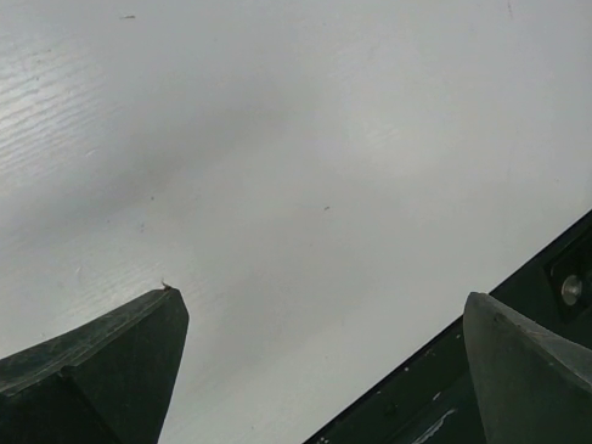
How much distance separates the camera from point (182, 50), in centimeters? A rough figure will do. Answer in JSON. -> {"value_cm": 32}
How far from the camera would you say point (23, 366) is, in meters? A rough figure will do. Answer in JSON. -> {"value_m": 0.09}
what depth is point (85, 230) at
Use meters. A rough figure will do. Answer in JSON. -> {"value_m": 0.30}
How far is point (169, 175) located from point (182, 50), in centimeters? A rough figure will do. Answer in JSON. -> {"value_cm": 7}
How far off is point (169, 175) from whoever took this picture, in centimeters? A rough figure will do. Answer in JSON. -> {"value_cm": 32}
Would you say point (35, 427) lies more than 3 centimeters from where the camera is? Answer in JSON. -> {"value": true}
